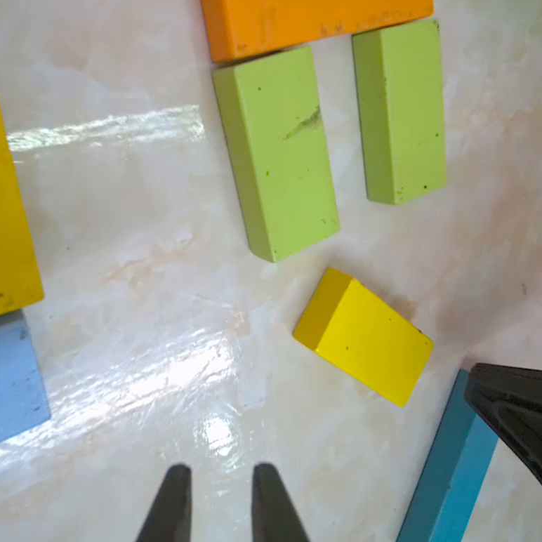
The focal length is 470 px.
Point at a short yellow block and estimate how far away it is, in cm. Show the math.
Position in the image: (352, 328)
Edges: (344, 371), (387, 305)
Size in pixels = √((387 − 344)² + (371 − 305)²) = 79 px
True size ≈ 2.9 cm
Distance from the camera = focal length × true size ÷ size in pixels = 470 × 2.9 ÷ 79 = 17.3 cm
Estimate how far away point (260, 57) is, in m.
0.144
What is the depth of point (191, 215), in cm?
15.3
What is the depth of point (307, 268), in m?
0.181
